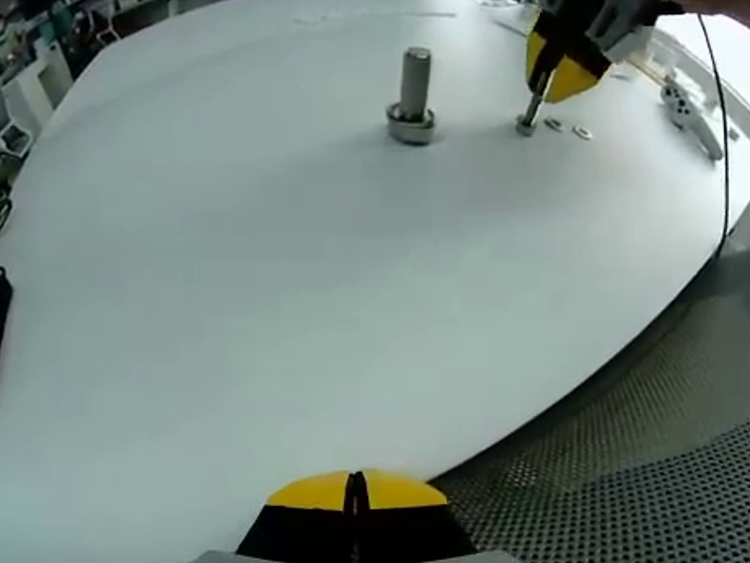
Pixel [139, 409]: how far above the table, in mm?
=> about 0 mm
